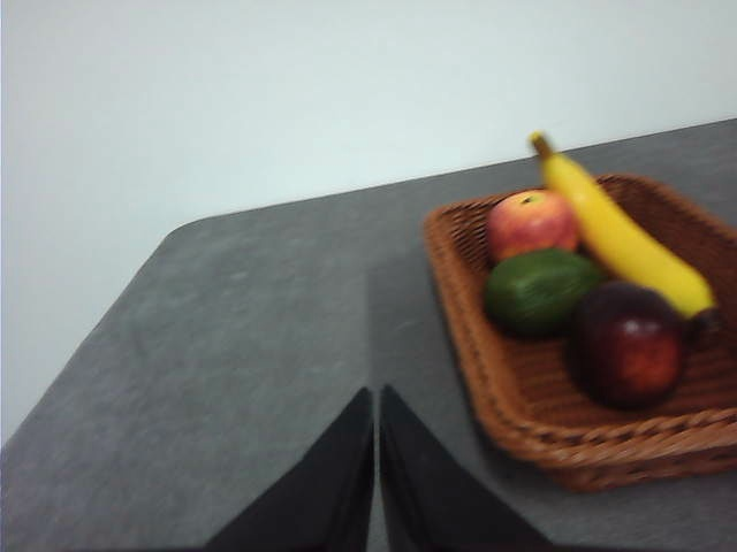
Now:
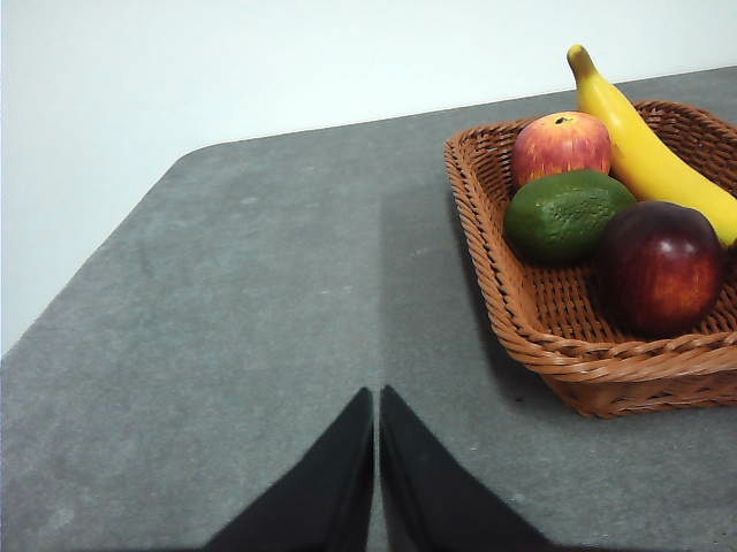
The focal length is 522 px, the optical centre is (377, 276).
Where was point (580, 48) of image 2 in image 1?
[543, 134]
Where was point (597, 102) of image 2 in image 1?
[560, 181]
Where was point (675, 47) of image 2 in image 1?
[634, 113]
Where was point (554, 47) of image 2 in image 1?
[521, 118]
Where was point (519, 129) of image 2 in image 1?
[492, 204]
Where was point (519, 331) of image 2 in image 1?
[501, 418]
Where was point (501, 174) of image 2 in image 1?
[477, 246]
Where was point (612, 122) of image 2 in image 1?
[576, 198]
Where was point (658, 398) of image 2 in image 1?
[638, 472]
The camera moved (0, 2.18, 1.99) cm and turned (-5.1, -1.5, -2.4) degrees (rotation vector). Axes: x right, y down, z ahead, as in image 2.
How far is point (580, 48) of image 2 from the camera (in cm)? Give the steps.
Match in image 1: (543, 134)
Lens distortion: small
With the camera's turn undone = (543, 134) rotated by (5.1, 1.5, 2.4) degrees = (570, 89)
Shift in y = 89 - 48 = 41 px
Pixels from centre = 89 - 276 = -187 px
Depth = (focal length * move down - pixels from centre * move ahead) / shift = (522 * 2.18 - (-187) * 1.99) / 41 = (1137.96 - (-372.13)) / 41 = 1510.09 / 41 = 36.8 cm
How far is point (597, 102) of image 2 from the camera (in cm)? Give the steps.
Match in image 1: (560, 181)
Lens distortion: small
With the camera's turn undone = (560, 181) rotated by (5.1, 1.5, 2.4) degrees = (584, 139)
Shift in y = 139 - 102 = 37 px
Pixels from centre = 139 - 276 = -137 px
Depth = (focal length * move down - pixels from centre * move ahead) / shift = (522 * 2.18 - (-137) * 1.99) / 37 = (1137.96 - (-272.63)) / 37 = 1410.59 / 37 = 38.1 cm
